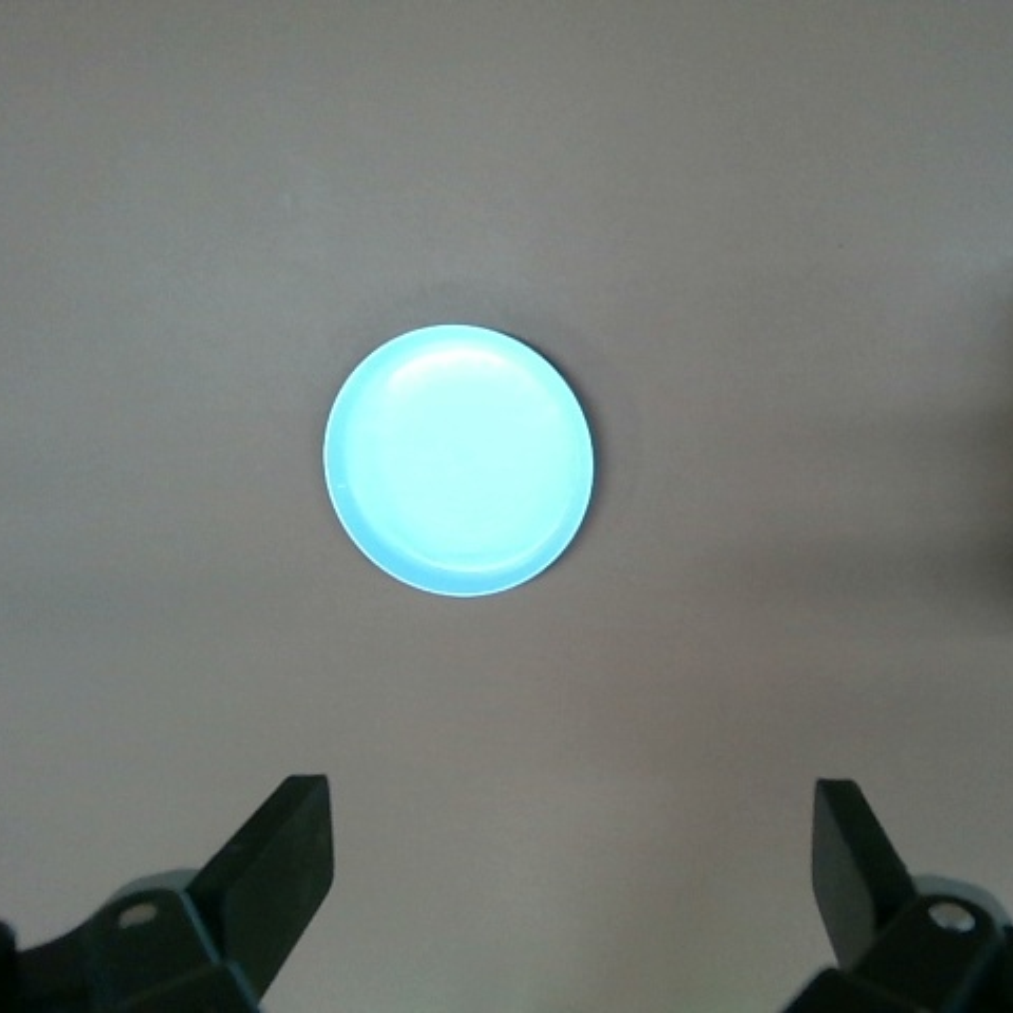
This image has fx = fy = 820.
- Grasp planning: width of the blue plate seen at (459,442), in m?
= 0.183
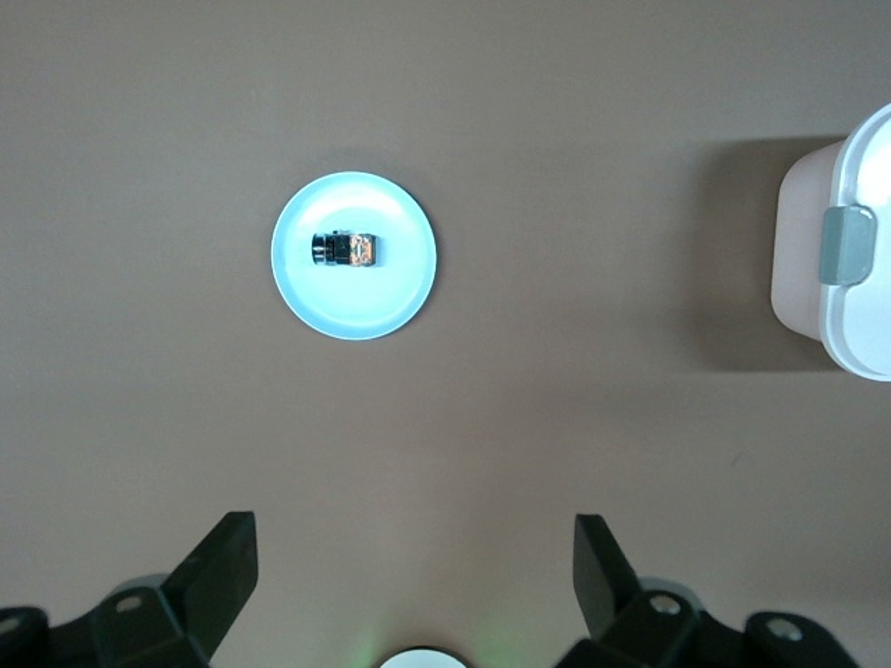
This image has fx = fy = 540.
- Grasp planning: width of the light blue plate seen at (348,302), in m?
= 0.185
